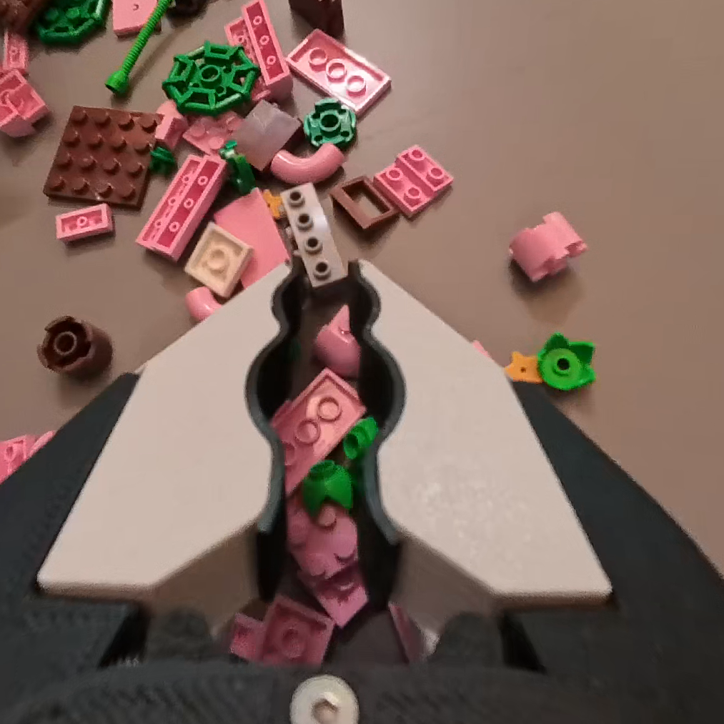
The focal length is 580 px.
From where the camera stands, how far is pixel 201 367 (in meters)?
0.095

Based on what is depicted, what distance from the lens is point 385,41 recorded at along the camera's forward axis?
0.581ft

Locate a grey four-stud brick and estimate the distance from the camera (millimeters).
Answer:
(312, 236), 150 millimeters

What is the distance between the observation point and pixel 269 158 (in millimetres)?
162

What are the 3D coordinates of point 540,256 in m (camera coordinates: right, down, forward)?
(0.044, -0.027, 0.144)

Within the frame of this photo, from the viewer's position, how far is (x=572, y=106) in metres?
0.168

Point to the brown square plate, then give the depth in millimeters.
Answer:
(102, 154), 172 millimeters

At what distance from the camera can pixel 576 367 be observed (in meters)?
0.148

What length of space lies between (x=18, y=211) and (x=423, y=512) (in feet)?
0.546

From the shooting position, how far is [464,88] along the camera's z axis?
17.1cm

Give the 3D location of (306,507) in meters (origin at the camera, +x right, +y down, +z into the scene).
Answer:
(-0.014, 0.034, 0.140)

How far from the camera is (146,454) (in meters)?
0.079

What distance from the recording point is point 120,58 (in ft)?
0.600
